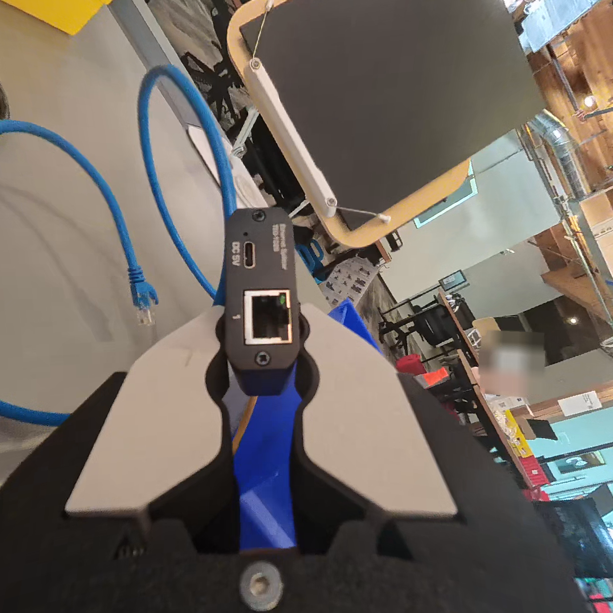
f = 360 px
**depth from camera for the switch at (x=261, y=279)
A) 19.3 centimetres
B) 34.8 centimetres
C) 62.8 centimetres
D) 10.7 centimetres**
D

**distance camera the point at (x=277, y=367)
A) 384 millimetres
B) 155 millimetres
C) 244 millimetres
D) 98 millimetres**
D

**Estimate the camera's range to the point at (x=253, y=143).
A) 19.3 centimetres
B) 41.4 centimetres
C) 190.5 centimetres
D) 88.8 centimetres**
C

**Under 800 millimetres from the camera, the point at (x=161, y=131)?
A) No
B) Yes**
B

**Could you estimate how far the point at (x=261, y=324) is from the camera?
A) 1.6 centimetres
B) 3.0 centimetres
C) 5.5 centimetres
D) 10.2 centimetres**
D

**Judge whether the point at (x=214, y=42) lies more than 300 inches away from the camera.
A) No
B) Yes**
A

